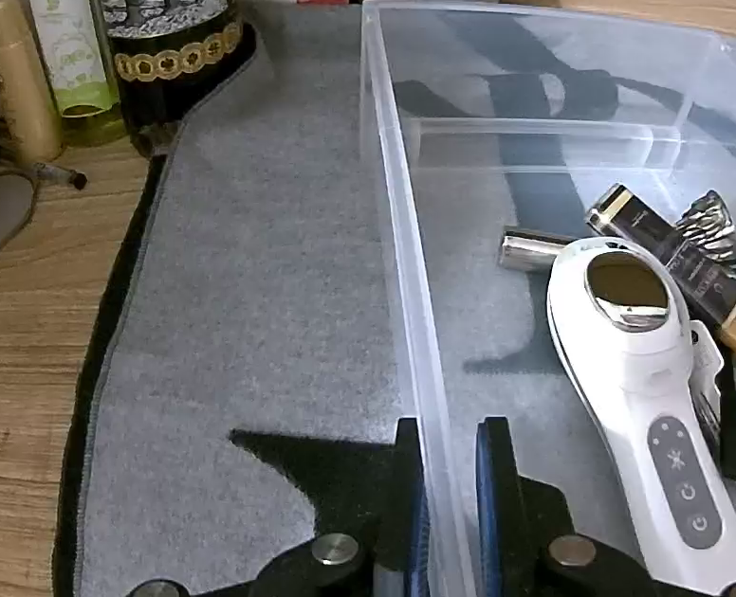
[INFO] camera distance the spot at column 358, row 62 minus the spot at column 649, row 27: 9.3 cm
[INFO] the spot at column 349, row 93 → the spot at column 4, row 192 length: 20.2 cm
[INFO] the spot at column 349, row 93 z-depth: 29.0 cm
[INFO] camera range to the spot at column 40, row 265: 24.5 cm
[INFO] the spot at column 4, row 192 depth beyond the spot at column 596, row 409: 11.7 cm
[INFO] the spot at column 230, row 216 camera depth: 24.2 cm
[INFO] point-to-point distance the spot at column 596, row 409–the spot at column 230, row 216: 16.4 cm
